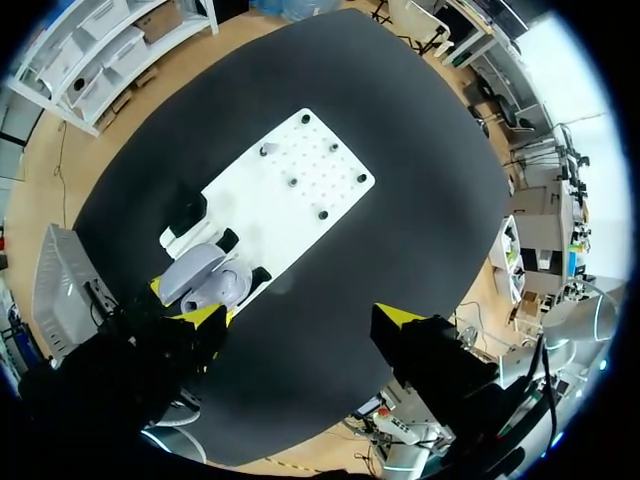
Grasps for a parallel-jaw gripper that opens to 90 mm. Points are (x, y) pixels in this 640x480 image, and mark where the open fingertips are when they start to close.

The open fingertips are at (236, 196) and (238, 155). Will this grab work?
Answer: No

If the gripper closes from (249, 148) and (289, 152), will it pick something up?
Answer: Yes

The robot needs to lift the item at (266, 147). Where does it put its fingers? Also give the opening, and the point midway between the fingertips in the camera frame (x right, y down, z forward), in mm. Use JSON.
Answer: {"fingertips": [[246, 144], [291, 159]], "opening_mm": 67, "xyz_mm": [-51, -110, 269]}

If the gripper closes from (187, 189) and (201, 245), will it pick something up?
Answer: Yes

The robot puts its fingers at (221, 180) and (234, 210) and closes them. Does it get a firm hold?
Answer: No

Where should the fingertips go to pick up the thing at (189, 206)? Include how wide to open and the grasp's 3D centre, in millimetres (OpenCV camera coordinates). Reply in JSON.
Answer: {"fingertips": [[183, 203], [204, 230]], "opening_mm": 49, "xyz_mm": [-151, -22, 255]}

